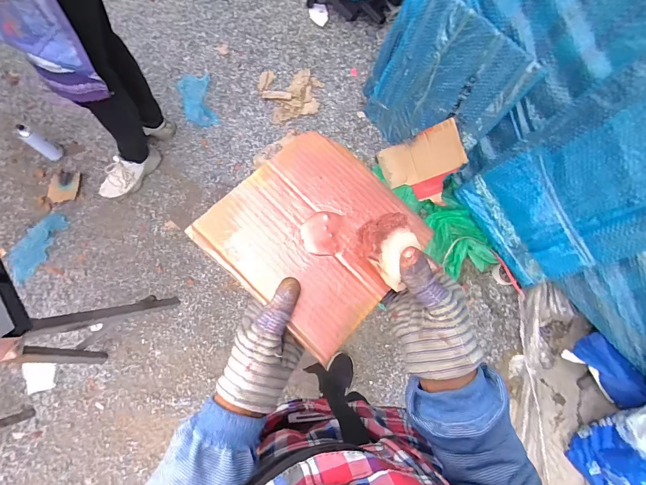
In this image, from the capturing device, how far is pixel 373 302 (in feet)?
1.087

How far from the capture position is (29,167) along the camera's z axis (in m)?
1.331

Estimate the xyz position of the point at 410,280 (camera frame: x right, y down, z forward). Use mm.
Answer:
(74, 32, 287)

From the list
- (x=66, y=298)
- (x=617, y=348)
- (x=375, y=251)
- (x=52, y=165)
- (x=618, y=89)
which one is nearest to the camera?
(x=375, y=251)

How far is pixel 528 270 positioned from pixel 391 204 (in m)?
0.999

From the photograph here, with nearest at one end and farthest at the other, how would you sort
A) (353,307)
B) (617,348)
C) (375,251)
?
(375,251), (353,307), (617,348)

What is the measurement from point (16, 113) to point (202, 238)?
5.433 ft

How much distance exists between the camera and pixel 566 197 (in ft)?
3.190

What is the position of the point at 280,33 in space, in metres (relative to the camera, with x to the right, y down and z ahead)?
(-0.186, -0.906, 1.465)

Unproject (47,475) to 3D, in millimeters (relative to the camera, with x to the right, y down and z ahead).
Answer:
(-876, 740, 1069)

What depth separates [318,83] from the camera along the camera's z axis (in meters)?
1.401

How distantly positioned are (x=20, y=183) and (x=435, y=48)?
160.3 cm

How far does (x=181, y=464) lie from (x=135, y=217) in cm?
119.8

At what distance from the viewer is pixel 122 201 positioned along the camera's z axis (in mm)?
1274

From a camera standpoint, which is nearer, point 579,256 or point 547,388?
point 579,256

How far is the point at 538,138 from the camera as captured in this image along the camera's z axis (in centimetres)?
98.4

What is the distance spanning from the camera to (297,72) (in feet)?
4.625

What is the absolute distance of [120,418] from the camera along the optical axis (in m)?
1.118

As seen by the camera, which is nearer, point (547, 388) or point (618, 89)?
point (618, 89)

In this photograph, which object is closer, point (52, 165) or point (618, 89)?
point (618, 89)

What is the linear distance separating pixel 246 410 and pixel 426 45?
1.200m

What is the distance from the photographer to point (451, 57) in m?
1.066

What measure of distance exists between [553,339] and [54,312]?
5.749 feet
